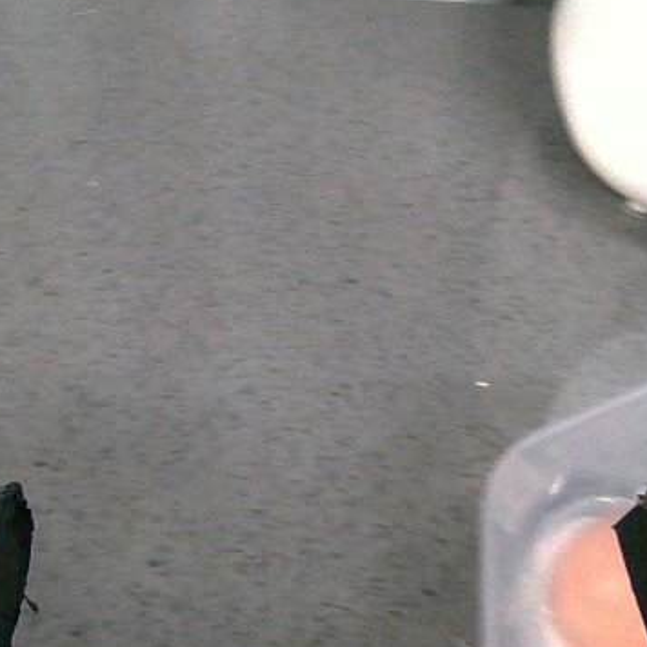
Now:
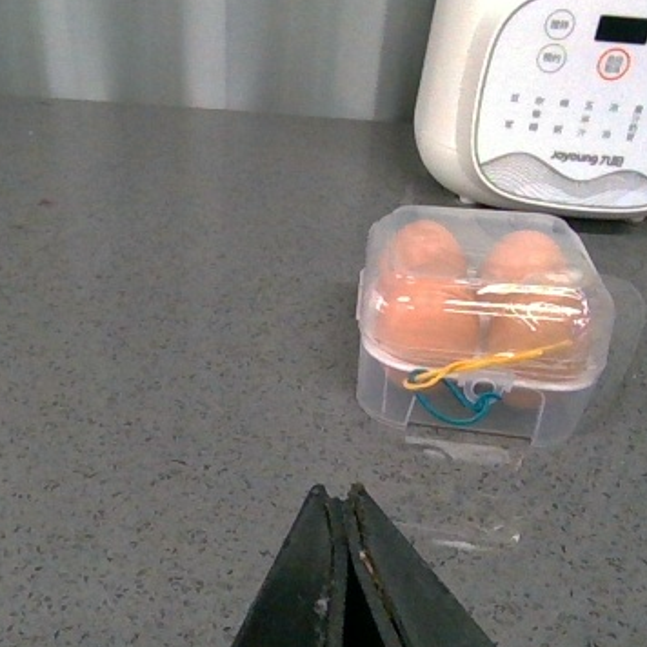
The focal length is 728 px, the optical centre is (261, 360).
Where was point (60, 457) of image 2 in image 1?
out of view
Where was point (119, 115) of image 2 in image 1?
[90, 14]
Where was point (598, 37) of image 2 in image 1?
out of view
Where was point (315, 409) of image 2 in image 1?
out of view
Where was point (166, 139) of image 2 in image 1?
[159, 67]
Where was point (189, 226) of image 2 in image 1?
[194, 300]
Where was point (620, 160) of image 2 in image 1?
out of view
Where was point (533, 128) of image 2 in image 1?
out of view
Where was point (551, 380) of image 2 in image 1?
out of view
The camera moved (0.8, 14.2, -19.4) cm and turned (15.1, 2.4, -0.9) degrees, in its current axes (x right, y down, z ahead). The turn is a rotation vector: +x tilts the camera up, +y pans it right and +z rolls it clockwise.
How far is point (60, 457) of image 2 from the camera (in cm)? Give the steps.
Match in image 1: out of view, so can't triangulate
Depth ≈ 28.3 cm
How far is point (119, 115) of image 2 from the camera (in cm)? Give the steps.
Match in image 1: (90, 14)
Lens distortion: small
Corrected for the turn = (90, 14) rotated by (-15.1, -2.4, 0.9) degrees = (77, 223)
Parallax in y = 223 - 115 = 108 px
Pixels from centre = 223 - 360 = -137 px
Depth = (focal length × move down - pixels from centre × move ahead) / parallax = (728 × 14.2 - (-137) × (-19.4)) / 108 = (10337.6 - 2657.8) / 108 = 7679.8 / 108 = 71.1 cm
